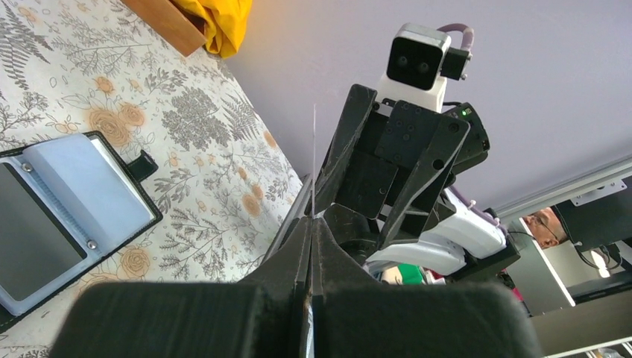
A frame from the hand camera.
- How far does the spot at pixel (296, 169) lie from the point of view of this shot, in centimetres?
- 77.0 cm
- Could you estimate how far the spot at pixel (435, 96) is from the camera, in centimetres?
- 26.7 cm
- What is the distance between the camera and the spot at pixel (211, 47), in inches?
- 23.7 in
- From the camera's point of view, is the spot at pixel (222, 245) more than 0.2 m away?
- Yes
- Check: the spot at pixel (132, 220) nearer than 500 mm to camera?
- Yes
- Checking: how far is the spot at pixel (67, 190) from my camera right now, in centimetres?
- 24.3 cm
